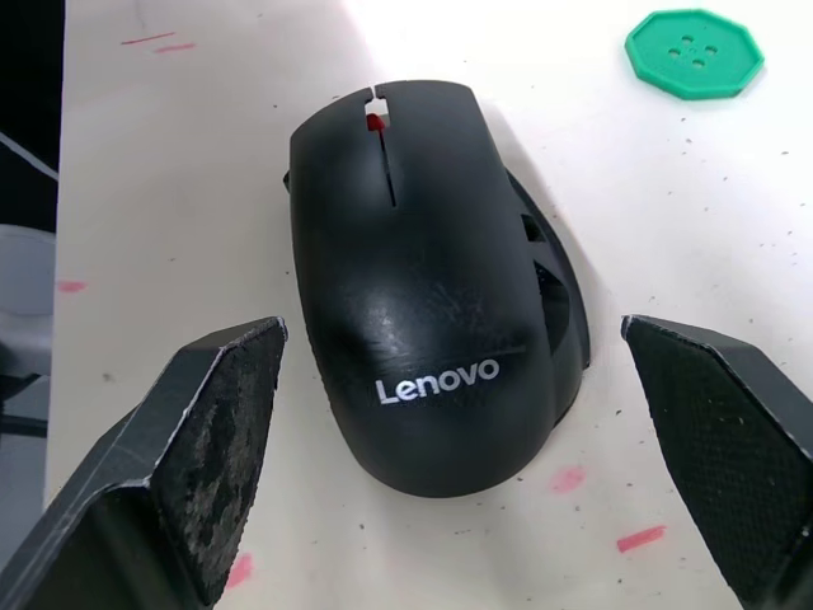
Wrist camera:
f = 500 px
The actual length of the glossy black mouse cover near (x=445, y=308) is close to 0.11 m.
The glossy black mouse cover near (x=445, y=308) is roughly 0.07 m across.
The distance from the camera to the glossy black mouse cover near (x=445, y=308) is 0.11 m.
